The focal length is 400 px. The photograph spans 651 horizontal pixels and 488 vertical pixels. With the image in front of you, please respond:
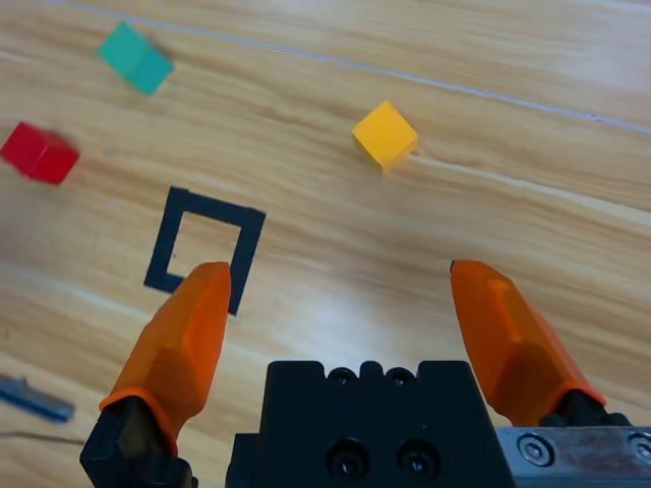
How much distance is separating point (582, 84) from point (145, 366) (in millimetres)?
398

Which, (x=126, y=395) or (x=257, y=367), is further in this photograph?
(x=257, y=367)

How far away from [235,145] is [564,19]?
0.313m

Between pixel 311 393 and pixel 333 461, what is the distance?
0.044 feet

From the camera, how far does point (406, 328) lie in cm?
35.8

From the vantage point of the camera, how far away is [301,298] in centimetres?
37.3

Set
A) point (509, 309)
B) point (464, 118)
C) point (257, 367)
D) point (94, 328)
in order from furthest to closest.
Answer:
1. point (94, 328)
2. point (257, 367)
3. point (464, 118)
4. point (509, 309)

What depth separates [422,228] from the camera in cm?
35.7

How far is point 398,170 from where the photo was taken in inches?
14.20

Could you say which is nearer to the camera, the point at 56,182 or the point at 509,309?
the point at 509,309

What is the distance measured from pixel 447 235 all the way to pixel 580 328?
13.7cm

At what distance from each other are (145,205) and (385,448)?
1.281 feet

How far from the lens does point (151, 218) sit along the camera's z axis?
1.303ft

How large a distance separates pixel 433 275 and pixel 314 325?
11.8 centimetres

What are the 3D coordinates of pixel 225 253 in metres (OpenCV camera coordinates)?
(-0.096, 0.001, 0.385)

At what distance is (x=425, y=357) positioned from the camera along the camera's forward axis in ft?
1.164

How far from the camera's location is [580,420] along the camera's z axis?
0.083m

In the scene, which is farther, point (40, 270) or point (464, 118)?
point (40, 270)

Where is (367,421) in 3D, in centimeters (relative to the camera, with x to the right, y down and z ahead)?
(0.8, 3.0, 7.1)

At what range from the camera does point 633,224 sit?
1.086 ft

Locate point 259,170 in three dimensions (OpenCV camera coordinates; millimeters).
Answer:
(-62, -78, 381)

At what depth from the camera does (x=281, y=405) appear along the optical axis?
0.246 ft

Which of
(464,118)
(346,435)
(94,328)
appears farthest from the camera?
(94,328)
